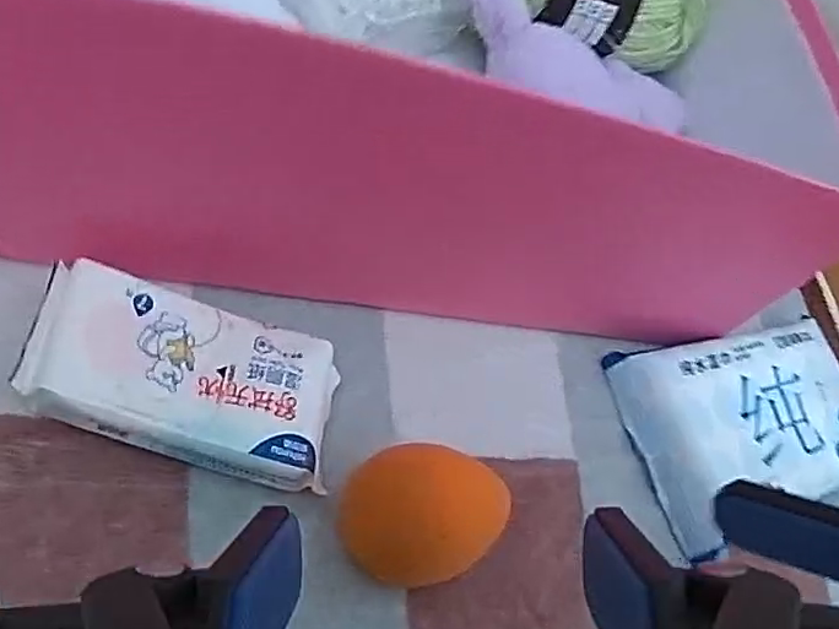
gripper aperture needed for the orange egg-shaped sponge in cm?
Approximately 4.2 centimeters
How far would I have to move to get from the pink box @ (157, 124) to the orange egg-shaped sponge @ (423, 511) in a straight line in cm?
Approximately 11.8 centimeters
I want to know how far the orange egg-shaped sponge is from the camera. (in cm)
Approximately 23.6 centimeters
